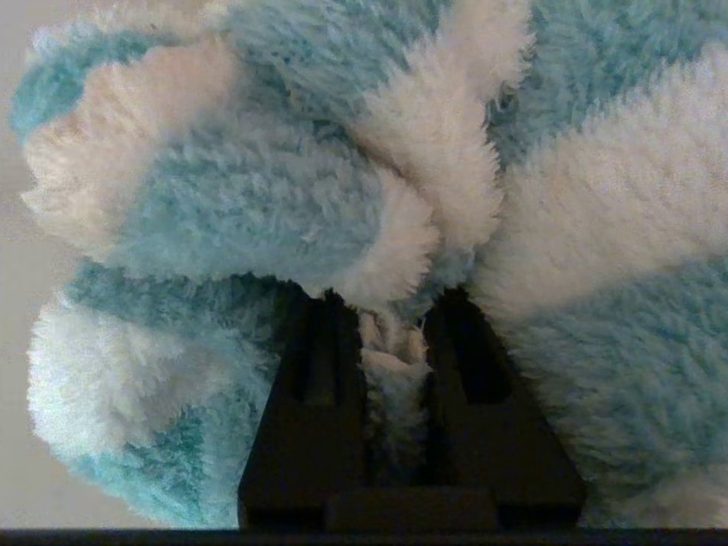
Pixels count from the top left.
### How far is the surface at <17, 271> located from the surface at <8, 263>? Reply in plain English.
It comes to 3 millimeters.

### Report the depth value at the surface at <18, 349>. Reply in plain English.
Roughly 121 millimeters from the viewpoint.

### camera to the surface at <21, 435> distance pls
Reply in plain English.
Estimated at 118 millimeters.

### Based on this photo, what's the distance between the surface at <2, 371> and the surface at <10, 233>? Reply in plain English.
Around 37 millimeters.

### Estimate how far from the lens the surface at <1, 70> is. Reply in plain English.
Somewhere near 133 millimeters.

